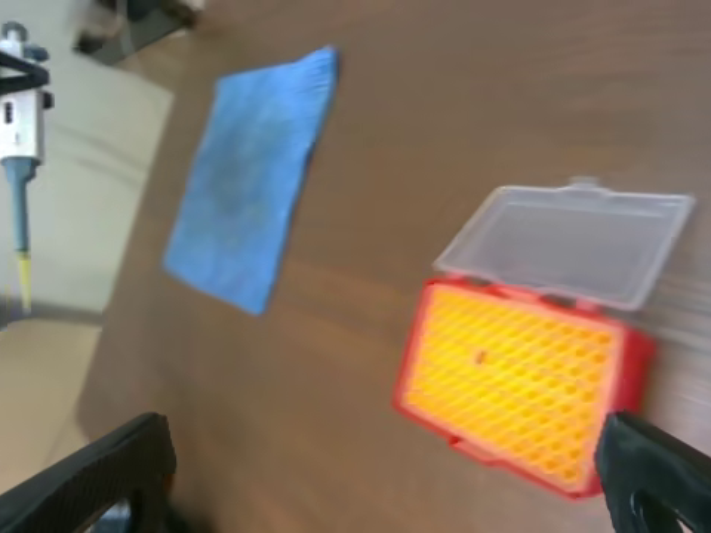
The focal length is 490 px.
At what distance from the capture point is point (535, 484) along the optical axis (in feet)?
0.92

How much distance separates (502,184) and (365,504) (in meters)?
0.26

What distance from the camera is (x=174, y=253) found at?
2.415 ft

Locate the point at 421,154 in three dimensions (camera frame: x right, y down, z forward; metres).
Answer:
(0.057, -0.096, 0.413)

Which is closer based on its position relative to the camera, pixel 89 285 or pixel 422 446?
pixel 422 446

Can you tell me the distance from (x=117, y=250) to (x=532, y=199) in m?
1.63

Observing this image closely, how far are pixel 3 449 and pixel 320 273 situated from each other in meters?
1.22

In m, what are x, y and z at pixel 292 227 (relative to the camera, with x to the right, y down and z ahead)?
(-0.067, -0.042, 0.526)

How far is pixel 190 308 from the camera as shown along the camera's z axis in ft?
2.16

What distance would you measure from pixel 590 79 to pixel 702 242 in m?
0.13

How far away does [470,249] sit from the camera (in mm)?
353

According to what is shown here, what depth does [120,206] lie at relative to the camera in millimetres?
1657

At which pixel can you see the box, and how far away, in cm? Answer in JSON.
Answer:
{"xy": [529, 376], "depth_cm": 23.9}

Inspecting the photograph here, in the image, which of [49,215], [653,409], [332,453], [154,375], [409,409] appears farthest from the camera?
[49,215]

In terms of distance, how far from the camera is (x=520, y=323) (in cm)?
24.8

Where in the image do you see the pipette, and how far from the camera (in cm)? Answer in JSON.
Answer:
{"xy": [17, 141], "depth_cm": 42.5}

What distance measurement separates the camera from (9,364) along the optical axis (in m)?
1.25

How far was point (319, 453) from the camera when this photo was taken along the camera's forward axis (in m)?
0.42

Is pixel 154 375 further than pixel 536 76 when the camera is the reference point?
Yes
